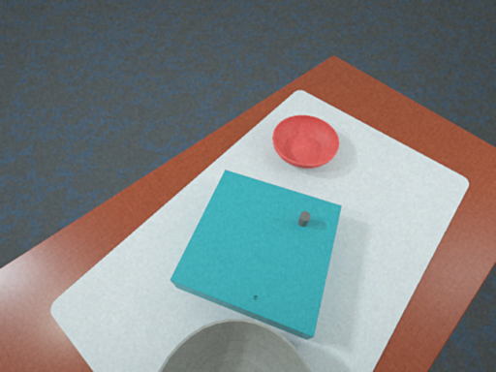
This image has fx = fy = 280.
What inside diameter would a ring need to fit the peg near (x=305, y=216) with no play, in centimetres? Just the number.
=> 1.5
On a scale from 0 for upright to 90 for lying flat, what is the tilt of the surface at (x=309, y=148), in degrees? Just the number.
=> 90
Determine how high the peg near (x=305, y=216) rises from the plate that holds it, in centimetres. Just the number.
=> 2.1
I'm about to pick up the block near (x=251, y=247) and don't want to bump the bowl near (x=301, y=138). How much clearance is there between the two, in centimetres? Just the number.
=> 6.3
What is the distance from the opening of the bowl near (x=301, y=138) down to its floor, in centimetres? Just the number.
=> 3.0
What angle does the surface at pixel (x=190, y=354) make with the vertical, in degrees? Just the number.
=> 32
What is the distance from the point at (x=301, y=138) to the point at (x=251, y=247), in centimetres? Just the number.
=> 26.6
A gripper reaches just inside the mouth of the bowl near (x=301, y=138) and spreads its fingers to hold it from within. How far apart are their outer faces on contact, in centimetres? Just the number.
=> 11.7
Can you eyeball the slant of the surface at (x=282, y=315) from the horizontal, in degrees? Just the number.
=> 0
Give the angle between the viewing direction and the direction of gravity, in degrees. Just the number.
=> 32
